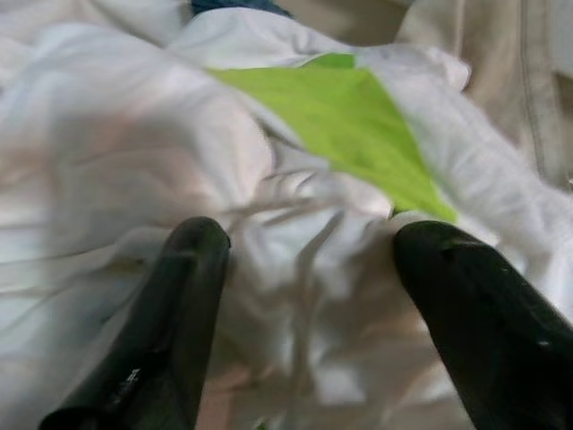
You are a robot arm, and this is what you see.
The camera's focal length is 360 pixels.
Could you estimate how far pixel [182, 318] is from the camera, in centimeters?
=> Its depth is about 6.5 centimeters.
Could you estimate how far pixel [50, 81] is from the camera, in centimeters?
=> Its depth is about 13.0 centimeters.
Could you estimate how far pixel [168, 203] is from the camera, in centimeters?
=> Its depth is about 11.4 centimeters.
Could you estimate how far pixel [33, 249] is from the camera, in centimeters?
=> Its depth is about 10.8 centimeters.
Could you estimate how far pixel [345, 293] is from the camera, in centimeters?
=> Its depth is about 9.6 centimeters.
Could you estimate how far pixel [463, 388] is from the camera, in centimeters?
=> Its depth is about 7.3 centimeters.
